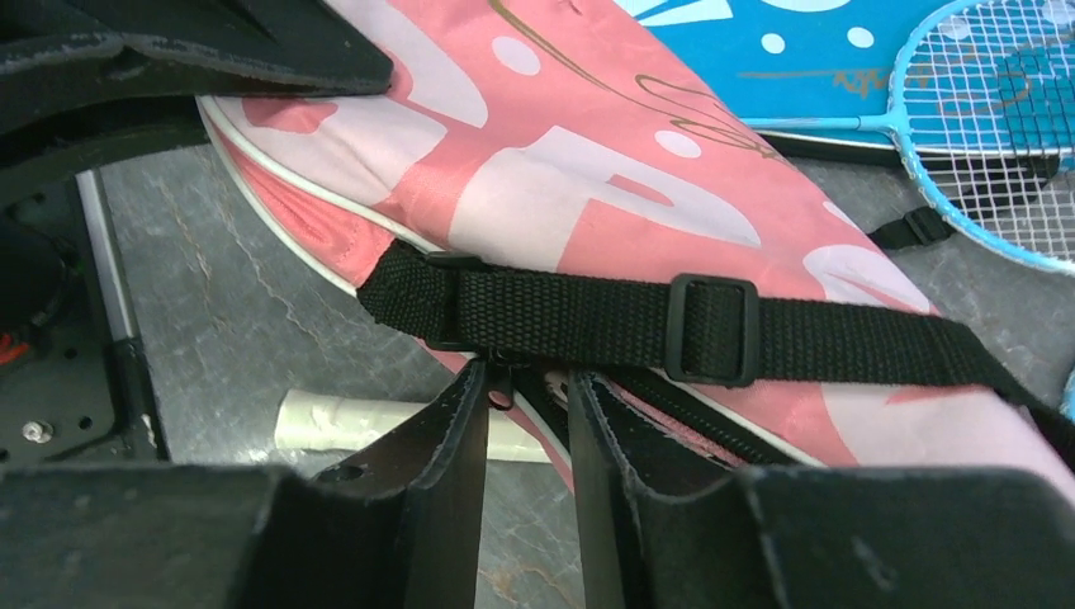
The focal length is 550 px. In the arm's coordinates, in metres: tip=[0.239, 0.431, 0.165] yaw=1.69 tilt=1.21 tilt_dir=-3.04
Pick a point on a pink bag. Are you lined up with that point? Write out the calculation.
Pink bag: pixel (547, 155)
Spot straight below the gripper: (528, 368)
Offset right in the picture ~ 0.005 m
Offset up in the picture ~ 0.059 m
Picture right, in the arm's axes = (cos(yaw), sin(yaw)) = (cos(1.69), sin(1.69)) = (-0.119, 0.993)
Picture up, in the arm's axes = (-sin(yaw), cos(yaw)) = (-0.993, -0.119)
Move = offset right * picture right + offset up * picture up = 0.005 * (-0.119, 0.993) + 0.059 * (-0.993, -0.119) = (-0.059, -0.002) m
Target = tip + move = (0.239, 0.431) + (-0.059, -0.002) = (0.180, 0.429) m
Distance to move = sqrt((-0.059)**2 + (-0.002)**2) = 0.059 m
Lined up (within 0.02 m)? 0.059 >= 0.02, so no
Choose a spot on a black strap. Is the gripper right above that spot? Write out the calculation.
Black strap: pixel (696, 326)
Spot straight below the gripper: (528, 368)
Offset right in the picture ~ 0.037 m
Offset up in the picture ~ 0.004 m
Picture right, in the arm's axes = (cos(yaw), sin(yaw)) = (cos(1.69), sin(1.69)) = (-0.119, 0.993)
Picture up, in the arm's axes = (-sin(yaw), cos(yaw)) = (-0.993, -0.119)
Move = offset right * picture right + offset up * picture up = 0.037 * (-0.119, 0.993) + 0.004 * (-0.993, -0.119) = (-0.008, 0.036) m
Target = tip + move = (0.239, 0.431) + (-0.008, 0.036) = (0.231, 0.467) m
Distance to move = sqrt((-0.008)**2 + 0.036**2) = 0.037 m
Lined up (within 0.02 m)? 0.037 >= 0.02, so no
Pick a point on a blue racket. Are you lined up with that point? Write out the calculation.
Blue racket: pixel (975, 121)
Spot straight below the gripper: (528, 368)
Offset right in the picture ~ 0.280 m
Offset up in the picture ~ 0.185 m
Picture right, in the arm's axes = (cos(yaw), sin(yaw)) = (cos(1.69), sin(1.69)) = (-0.119, 0.993)
Picture up, in the arm's axes = (-sin(yaw), cos(yaw)) = (-0.993, -0.119)
Move = offset right * picture right + offset up * picture up = 0.280 * (-0.119, 0.993) + 0.185 * (-0.993, -0.119) = (-0.217, 0.256) m
Target = tip + move = (0.239, 0.431) + (-0.217, 0.256) = (0.022, 0.687) m
Distance to move = sqrt((-0.217)**2 + 0.256**2) = 0.336 m
Lined up (within 0.02 m)? 0.336 >= 0.02, so no
